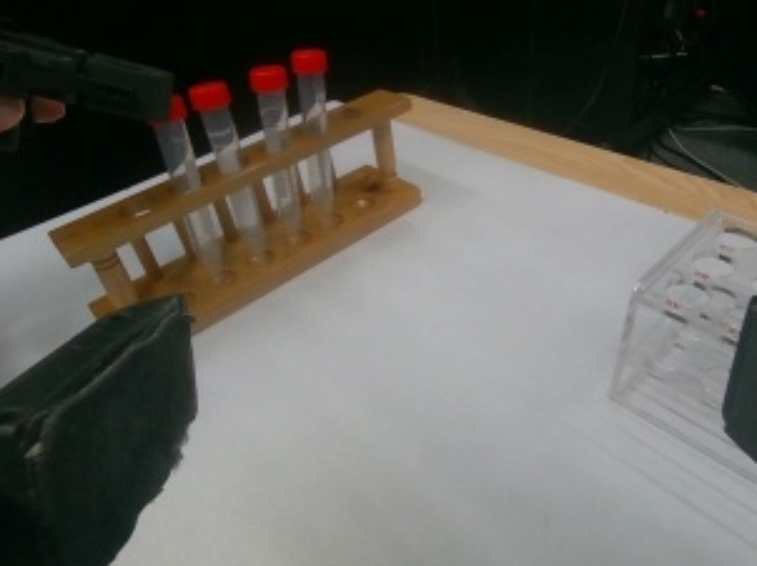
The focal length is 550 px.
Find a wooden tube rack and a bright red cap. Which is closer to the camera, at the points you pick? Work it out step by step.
Wooden tube rack: pixel (374, 196), depth ≈ 42.1 cm
Bright red cap: pixel (209, 93), depth ≈ 30.1 cm
Comparison: 30.1 < 42.1
Closer: bright red cap
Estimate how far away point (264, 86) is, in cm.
31.8
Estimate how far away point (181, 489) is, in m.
0.258
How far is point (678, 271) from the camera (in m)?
0.233
